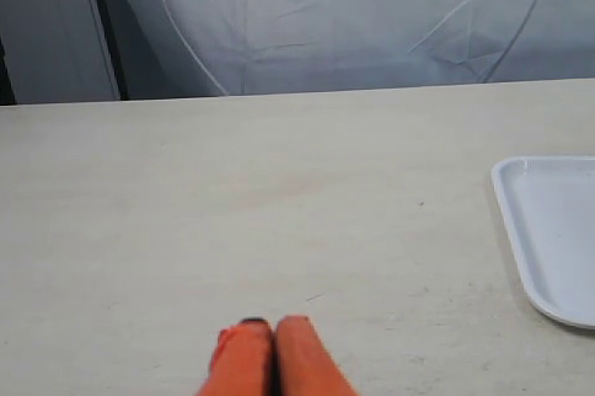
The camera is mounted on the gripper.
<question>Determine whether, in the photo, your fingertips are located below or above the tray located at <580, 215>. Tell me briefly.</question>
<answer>The fingertips appear below the tray located at <580, 215> in the photo.</answer>
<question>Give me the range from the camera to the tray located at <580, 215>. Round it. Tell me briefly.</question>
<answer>The depth of the tray located at <580, 215> is 46 centimeters.</answer>
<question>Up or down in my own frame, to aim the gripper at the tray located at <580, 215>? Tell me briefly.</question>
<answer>The gripper should go down.</answer>
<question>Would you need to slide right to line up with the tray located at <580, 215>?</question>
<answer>yep</answer>
